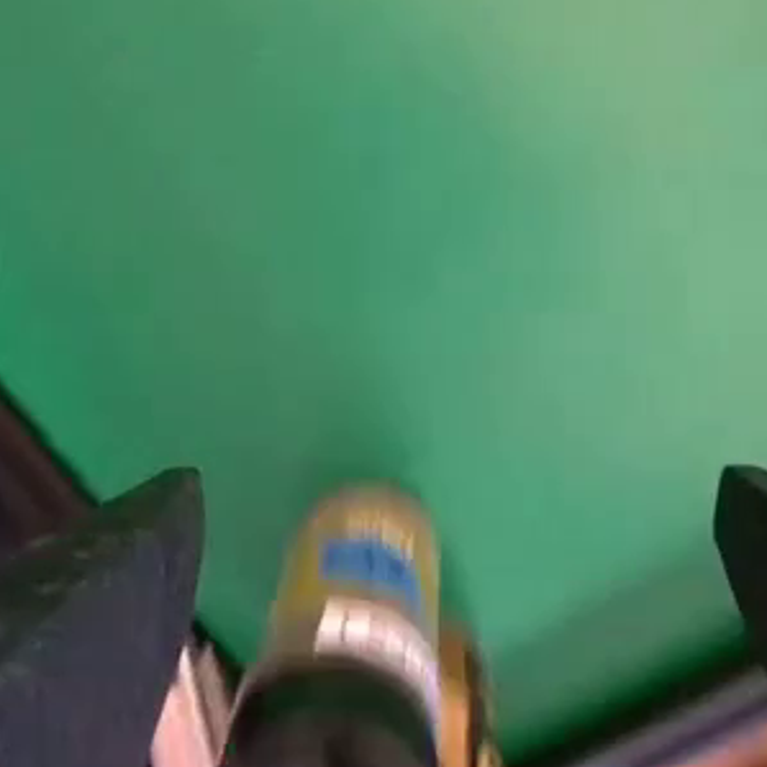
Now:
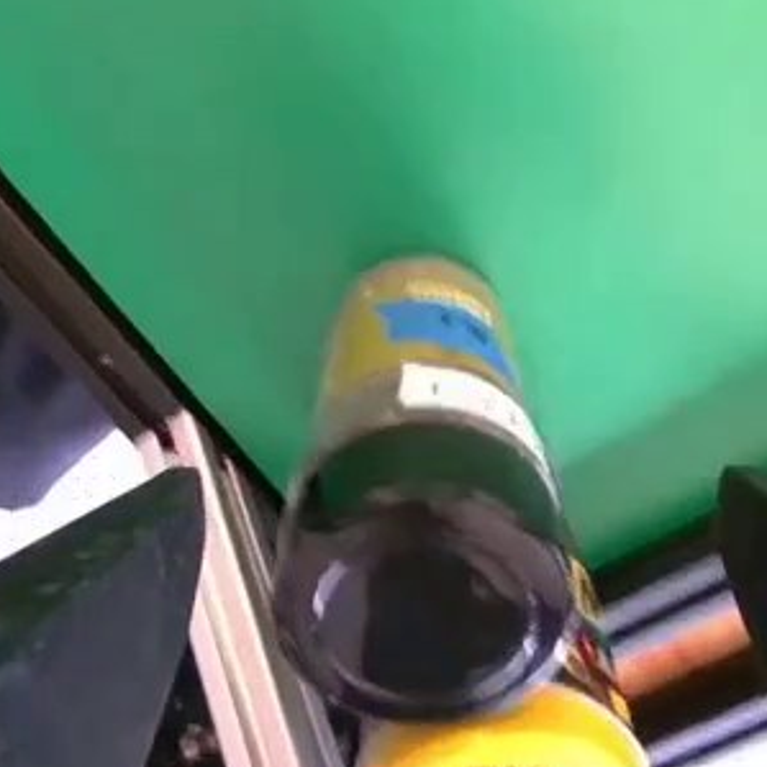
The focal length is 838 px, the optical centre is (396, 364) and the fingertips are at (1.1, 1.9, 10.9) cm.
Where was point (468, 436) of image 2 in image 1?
[365, 681]
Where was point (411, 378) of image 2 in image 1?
[329, 618]
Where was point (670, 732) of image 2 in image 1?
out of view
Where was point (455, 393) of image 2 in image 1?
[360, 628]
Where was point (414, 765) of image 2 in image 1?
out of view
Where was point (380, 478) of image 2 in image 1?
[292, 716]
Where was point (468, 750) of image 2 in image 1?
out of view
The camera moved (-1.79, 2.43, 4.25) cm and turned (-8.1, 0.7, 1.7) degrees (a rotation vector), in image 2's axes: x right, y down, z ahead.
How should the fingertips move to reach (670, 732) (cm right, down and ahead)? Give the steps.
In image 1: out of view, so can't triangulate
Estimated depth ≈ 23.7 cm
Right of the camera = (x - centre x) × depth / focal length = (670 - 396) × 23.7 / 838 = 7.7 cm
Down from the camera = (y - centre y) × depth / focal length = (732 - 364) × 23.7 / 838 = 10.4 cm
Offset = (right, down, depth) - fingertips = (7.7, 10.4, 23.7) - (1.1, 1.9, 10.9) = (6.6, 8.5, 12.8) cm
Between the fingers? no
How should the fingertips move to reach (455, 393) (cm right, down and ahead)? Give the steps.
In image 1: (360, 628)
Lens distortion: small
With the camera's turn undone = (360, 628) rotated by (8.1, -0.7, -1.7) degrees = (357, 504)
Shift in y = 504 - 393 = 111 px
Pixels from centre = 504 - 364 = 140 px
Depth = (focal length × move down - pixels from centre × move ahead) / shift = (838 × 2.43 - 140 × 4.25) / 111 = (2036.34 - 595) / 111 = 1441.34 / 111 = 13.0 cm
Right of the camera = (x - centre x) × depth / focal length = (455 - 396) × 13.0 / 838 = 0.9 cm
Down from the camera = (y - centre y) × depth / focal length = (393 - 364) × 13.0 / 838 = 0.4 cm
Offset = (right, down, depth) - fingertips = (0.9, 0.4, 13.0) - (1.1, 1.9, 10.9) = (-0.2, -1.5, 2.1) cm
Between the fingers? no
